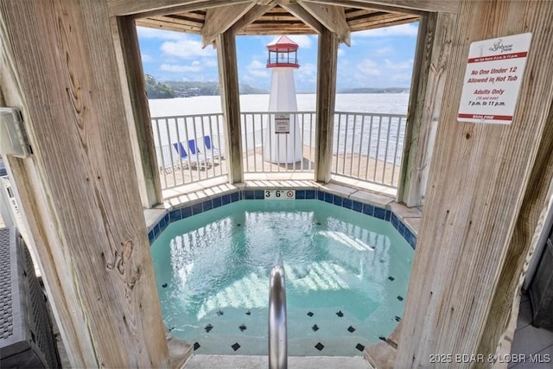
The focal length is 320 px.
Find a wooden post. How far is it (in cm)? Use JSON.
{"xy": [425, 104], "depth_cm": 369.4}
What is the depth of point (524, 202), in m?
1.623
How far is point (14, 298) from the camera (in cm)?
178.1
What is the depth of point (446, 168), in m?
1.712
